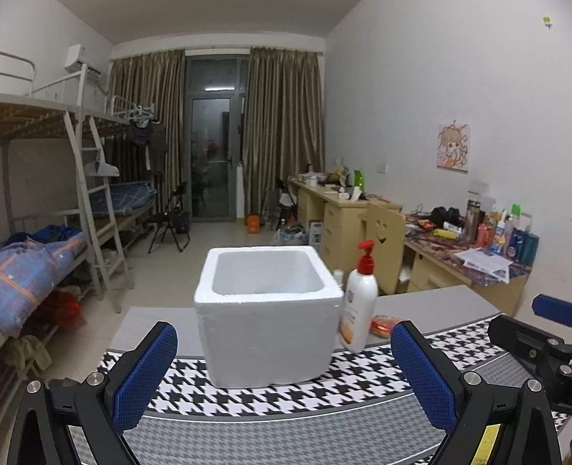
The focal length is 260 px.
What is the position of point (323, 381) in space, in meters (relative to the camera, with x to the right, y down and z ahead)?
(0.058, 0.227, 0.349)

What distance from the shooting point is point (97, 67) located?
238.5 centimetres

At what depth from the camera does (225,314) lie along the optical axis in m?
0.279

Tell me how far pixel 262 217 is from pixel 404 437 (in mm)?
3556

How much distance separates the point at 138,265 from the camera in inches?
91.63

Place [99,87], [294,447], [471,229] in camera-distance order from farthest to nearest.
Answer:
[99,87]
[471,229]
[294,447]

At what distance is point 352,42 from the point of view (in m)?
2.483

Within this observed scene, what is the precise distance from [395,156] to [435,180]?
0.550 metres

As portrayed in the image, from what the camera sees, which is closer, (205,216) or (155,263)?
(155,263)

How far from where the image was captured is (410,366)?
0.277 feet

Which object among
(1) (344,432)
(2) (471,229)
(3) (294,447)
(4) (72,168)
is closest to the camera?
(3) (294,447)

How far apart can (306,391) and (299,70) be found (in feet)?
13.342

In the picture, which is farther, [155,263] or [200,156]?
[200,156]

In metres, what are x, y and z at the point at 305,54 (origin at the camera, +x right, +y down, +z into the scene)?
(0.302, -2.750, 3.311)

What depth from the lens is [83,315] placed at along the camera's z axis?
4.664 feet

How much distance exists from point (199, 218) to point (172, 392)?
12.572ft

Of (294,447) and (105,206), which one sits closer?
(294,447)

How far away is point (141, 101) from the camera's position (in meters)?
3.026

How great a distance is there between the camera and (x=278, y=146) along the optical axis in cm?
365.7

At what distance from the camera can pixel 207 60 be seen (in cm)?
320.0

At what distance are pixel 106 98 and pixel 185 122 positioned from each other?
1423mm

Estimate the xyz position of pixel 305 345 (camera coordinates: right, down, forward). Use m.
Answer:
(0.025, 0.146, 0.314)

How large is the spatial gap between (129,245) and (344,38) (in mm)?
3731
